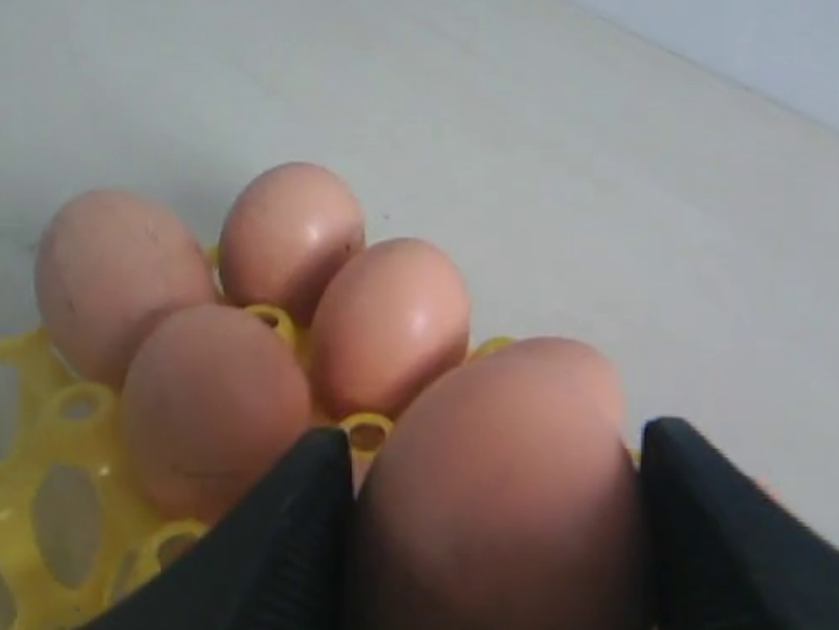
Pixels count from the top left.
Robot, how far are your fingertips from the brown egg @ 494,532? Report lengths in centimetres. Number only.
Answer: 2.4
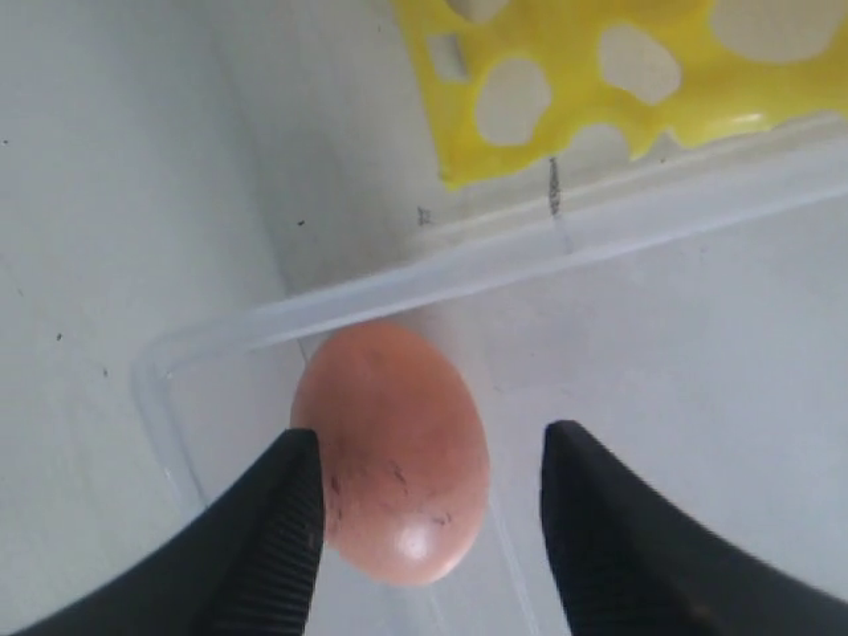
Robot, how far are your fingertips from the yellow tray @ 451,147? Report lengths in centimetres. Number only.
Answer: 6.7
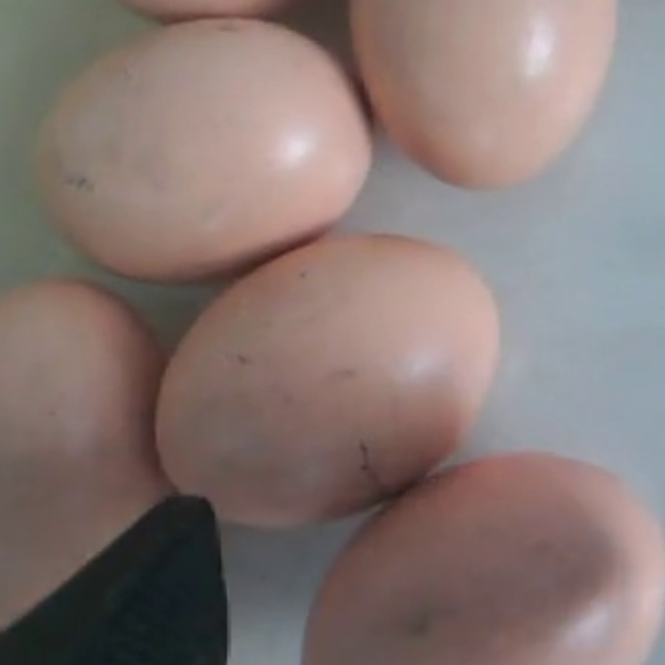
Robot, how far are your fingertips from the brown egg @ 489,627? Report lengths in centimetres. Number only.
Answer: 2.3
